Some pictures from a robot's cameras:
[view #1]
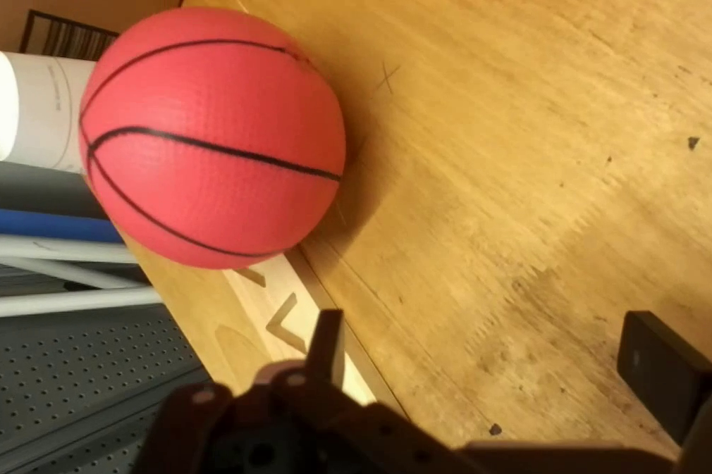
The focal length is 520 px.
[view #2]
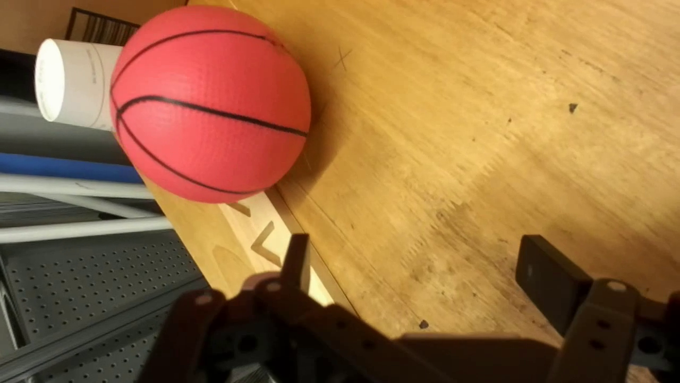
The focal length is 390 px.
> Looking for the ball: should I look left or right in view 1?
Left
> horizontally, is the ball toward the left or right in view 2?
Left
